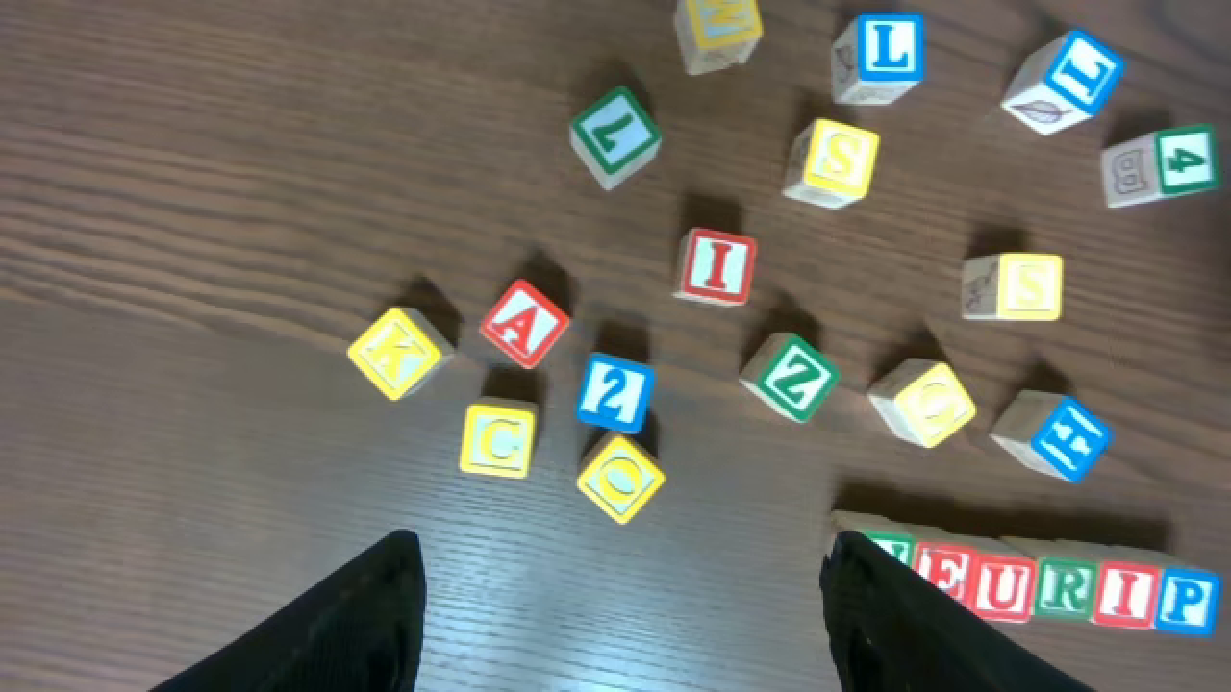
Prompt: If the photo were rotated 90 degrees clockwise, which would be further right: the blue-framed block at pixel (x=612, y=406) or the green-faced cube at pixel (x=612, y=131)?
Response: the green-faced cube

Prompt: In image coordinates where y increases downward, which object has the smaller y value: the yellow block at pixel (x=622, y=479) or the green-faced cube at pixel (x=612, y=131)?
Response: the green-faced cube

